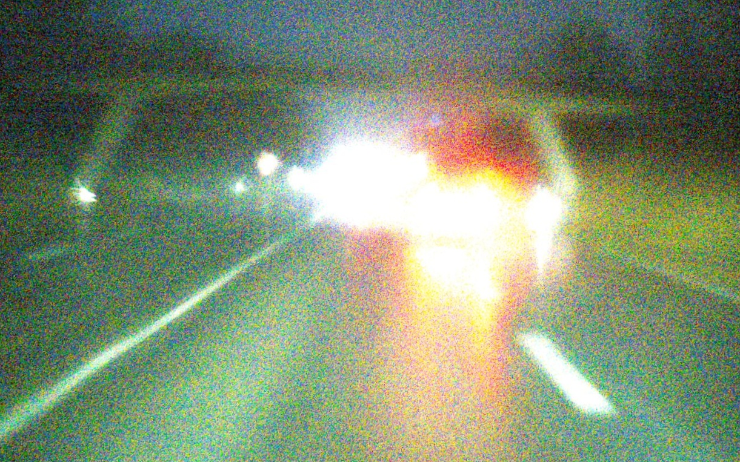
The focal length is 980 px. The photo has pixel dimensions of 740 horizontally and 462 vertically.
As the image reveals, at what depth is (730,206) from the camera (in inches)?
1074

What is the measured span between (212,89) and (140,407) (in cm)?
4071

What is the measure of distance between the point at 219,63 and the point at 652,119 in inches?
760

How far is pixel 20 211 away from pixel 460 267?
18475mm

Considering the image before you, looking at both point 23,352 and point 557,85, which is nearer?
point 23,352

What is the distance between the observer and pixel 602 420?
22.1 ft

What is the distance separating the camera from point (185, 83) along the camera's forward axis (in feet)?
152

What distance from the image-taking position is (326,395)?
6864mm

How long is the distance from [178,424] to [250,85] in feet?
134

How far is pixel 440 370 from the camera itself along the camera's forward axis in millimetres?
7828

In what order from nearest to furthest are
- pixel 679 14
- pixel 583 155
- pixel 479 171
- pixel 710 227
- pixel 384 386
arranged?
pixel 384 386 → pixel 479 171 → pixel 710 227 → pixel 679 14 → pixel 583 155

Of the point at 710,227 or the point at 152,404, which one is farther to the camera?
the point at 710,227

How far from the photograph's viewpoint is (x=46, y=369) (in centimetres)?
789

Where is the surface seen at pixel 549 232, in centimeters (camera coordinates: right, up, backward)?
(661, -6, -3596)

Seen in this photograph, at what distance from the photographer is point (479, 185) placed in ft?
70.5

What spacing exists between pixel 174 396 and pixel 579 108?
136ft

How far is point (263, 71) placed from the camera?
44.5m

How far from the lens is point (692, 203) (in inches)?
1187

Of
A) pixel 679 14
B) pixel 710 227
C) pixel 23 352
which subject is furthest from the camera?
pixel 679 14

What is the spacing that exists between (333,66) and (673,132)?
16275 millimetres

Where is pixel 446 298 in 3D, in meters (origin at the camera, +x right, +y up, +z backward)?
(1.70, -1.42, -21.58)

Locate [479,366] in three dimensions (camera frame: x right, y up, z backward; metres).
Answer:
(0.87, -1.02, -7.77)

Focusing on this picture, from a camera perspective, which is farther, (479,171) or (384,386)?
(479,171)
